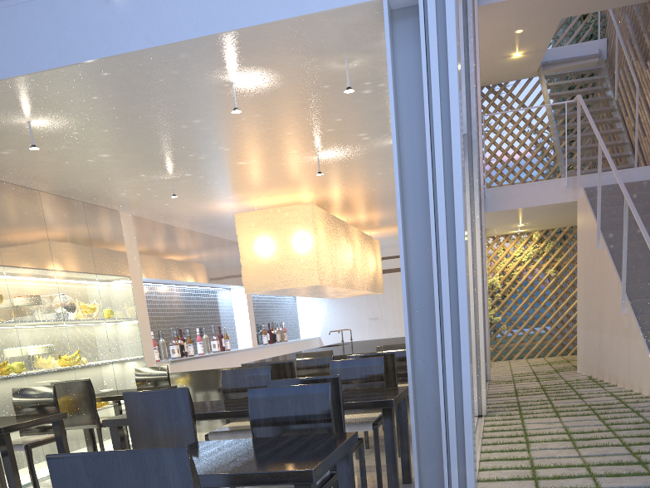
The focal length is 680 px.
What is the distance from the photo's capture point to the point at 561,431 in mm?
2859

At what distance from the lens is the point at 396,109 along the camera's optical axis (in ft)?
6.16

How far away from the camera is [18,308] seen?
3.02m

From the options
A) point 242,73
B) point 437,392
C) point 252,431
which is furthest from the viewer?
point 242,73

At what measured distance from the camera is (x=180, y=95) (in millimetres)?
2352

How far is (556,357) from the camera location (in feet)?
23.1

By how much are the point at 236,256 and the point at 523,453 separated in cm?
359

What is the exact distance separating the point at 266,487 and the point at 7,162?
1999 mm

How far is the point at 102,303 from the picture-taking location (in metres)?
3.67

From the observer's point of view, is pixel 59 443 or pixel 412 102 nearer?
pixel 412 102

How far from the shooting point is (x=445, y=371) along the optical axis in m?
1.76

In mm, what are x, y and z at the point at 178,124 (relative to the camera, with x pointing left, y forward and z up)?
(488, 2629, 365)

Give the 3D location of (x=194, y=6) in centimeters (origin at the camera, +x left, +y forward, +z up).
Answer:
(31, 197, 52)

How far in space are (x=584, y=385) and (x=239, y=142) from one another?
9.10 ft

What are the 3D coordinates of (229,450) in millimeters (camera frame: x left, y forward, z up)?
(187, 1287, -376)

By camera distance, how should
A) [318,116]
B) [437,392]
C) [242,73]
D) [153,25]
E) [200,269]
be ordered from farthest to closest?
1. [200,269]
2. [318,116]
3. [242,73]
4. [153,25]
5. [437,392]

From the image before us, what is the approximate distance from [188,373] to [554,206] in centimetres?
314

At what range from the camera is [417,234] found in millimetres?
1871

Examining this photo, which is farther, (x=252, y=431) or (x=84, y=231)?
(x=84, y=231)

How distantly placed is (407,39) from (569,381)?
348 centimetres

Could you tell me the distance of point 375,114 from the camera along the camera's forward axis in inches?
109

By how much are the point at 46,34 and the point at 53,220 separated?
1.52m

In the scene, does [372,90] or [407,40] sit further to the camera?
[372,90]
